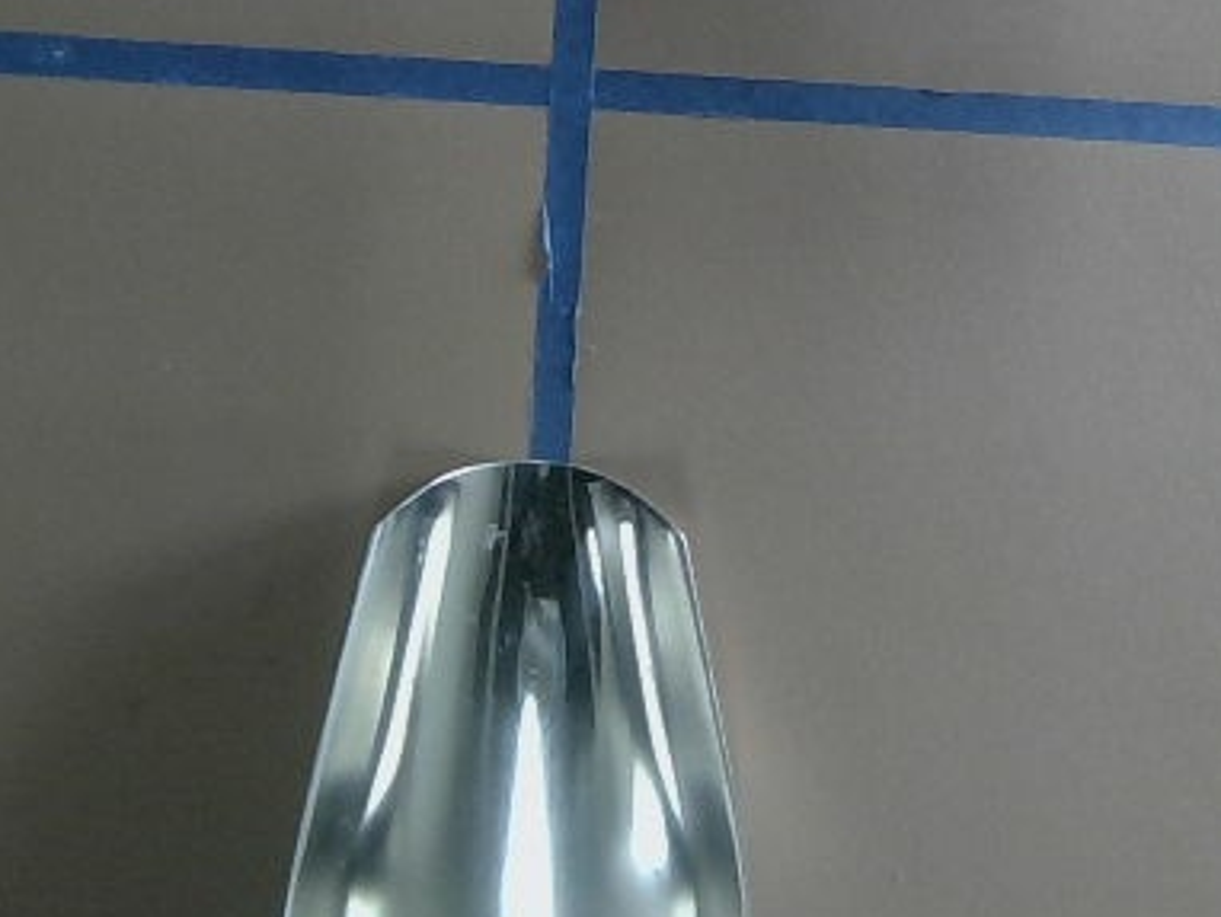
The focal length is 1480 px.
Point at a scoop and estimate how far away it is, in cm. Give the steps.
Position in the image: (522, 806)
Opposite edges: (318, 760), (727, 760)
Span in pixels = 727 - 318 = 409 px
Physical span ≈ 8.9 cm
Depth = focal length × physical span / span in pixels = 1480 × 8.9 / 409 = 32.2 cm
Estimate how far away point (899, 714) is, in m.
0.35
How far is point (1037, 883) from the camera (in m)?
0.35
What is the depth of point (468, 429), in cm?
34.7
